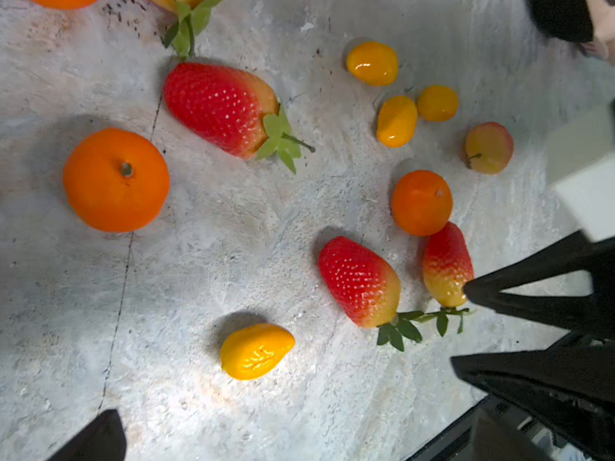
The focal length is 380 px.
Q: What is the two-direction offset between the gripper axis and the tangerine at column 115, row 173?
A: Move 7.4 cm to the left and 3.2 cm up.
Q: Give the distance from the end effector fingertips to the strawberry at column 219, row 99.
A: 13.6 cm in a straight line.
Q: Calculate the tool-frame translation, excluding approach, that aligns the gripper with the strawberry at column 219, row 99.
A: The alignment correction needed for the strawberry at column 219, row 99 in the gripper's own frame is 3.8 cm to the left and 5.1 cm up.
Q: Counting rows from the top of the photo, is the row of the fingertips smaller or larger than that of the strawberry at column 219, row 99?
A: The row number is larger for the fingertips.
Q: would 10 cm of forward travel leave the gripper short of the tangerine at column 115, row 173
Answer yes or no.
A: no
